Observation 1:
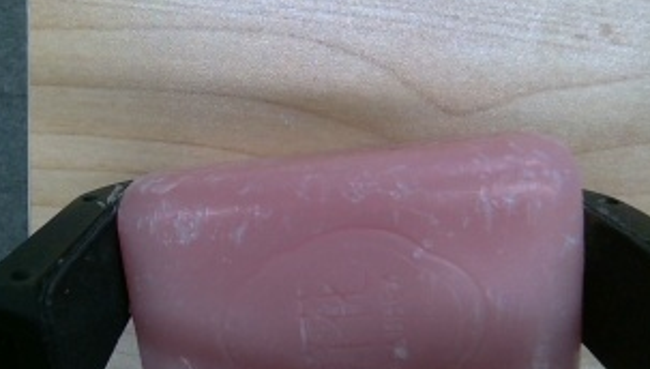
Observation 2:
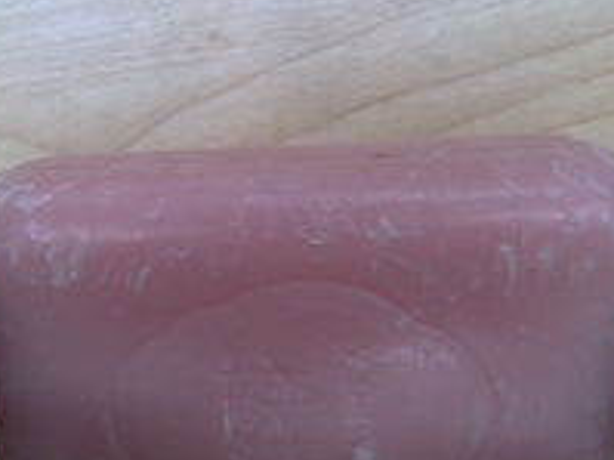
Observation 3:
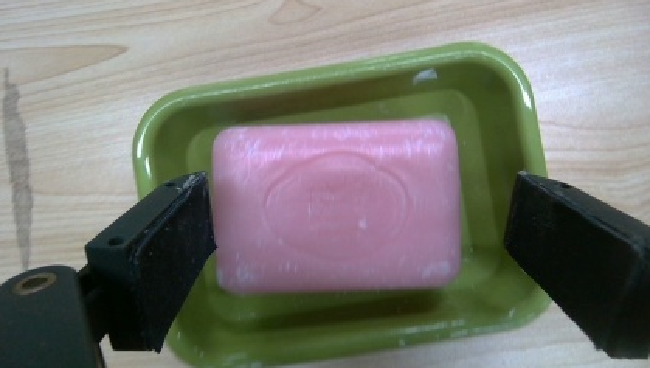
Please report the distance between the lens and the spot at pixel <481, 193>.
About 12.7 centimeters.

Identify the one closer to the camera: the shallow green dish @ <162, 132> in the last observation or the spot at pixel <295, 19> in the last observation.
The shallow green dish @ <162, 132> in the last observation.

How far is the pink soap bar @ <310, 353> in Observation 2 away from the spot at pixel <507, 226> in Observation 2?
About 2.5 centimeters.

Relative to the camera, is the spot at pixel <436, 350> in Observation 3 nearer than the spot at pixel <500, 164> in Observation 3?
No.

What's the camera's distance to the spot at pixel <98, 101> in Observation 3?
About 14.4 centimeters.

